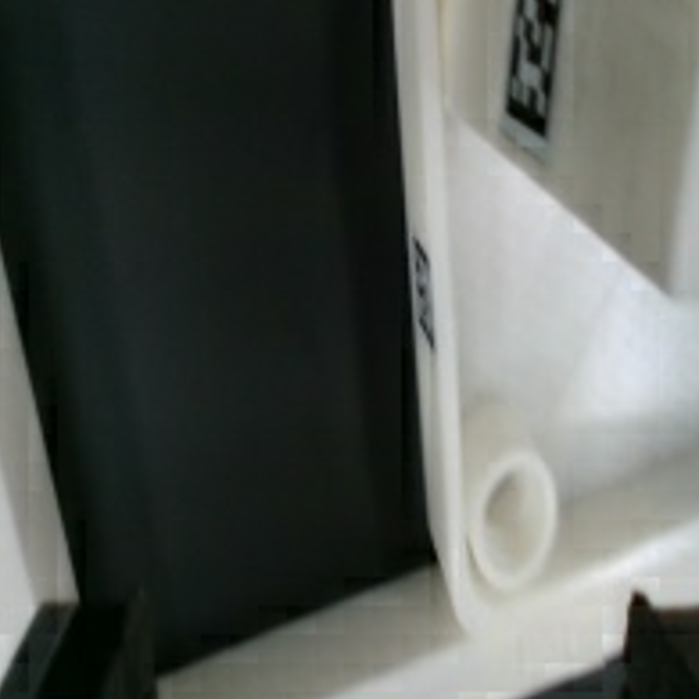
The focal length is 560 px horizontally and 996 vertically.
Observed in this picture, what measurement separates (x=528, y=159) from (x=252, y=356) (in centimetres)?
11.9

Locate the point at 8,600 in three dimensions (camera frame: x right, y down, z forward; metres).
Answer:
(-0.111, 0.046, 0.185)

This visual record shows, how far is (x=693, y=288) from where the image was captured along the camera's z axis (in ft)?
0.270

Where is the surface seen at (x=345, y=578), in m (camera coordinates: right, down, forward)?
(-0.002, 0.054, 0.239)

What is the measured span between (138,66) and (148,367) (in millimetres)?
60

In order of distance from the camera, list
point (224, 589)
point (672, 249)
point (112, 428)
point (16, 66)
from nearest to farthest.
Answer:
1. point (672, 249)
2. point (16, 66)
3. point (112, 428)
4. point (224, 589)

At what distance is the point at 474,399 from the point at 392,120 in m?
0.073

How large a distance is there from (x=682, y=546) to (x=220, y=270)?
0.631ft

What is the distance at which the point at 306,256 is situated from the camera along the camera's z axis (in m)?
0.207

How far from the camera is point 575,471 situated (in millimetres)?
244

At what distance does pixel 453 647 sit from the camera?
0.220 meters

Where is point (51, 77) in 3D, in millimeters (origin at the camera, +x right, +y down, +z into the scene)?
(-95, -49, 182)

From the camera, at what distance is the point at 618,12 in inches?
3.61

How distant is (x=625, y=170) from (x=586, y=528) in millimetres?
164

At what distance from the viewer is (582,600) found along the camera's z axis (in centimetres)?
22.5

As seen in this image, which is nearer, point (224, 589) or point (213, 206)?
point (213, 206)

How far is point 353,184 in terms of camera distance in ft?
0.671

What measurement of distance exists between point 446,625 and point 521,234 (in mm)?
91

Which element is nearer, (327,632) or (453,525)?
(453,525)

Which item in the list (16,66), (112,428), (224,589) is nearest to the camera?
(16,66)

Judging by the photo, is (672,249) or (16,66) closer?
(672,249)

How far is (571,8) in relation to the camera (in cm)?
10.5

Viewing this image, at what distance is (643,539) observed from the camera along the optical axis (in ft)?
0.748
